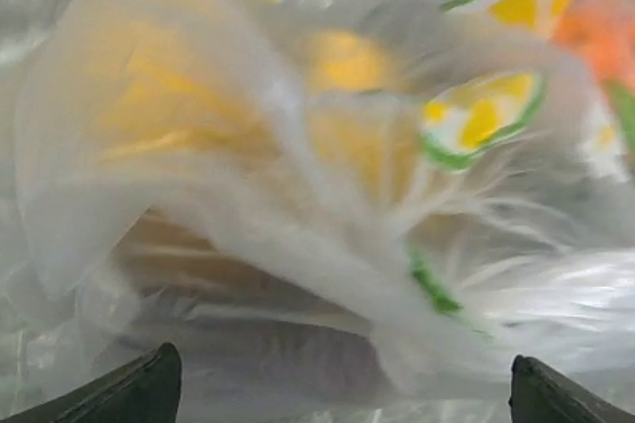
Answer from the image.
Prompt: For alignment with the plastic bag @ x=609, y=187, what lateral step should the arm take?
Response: right 8.4 centimeters

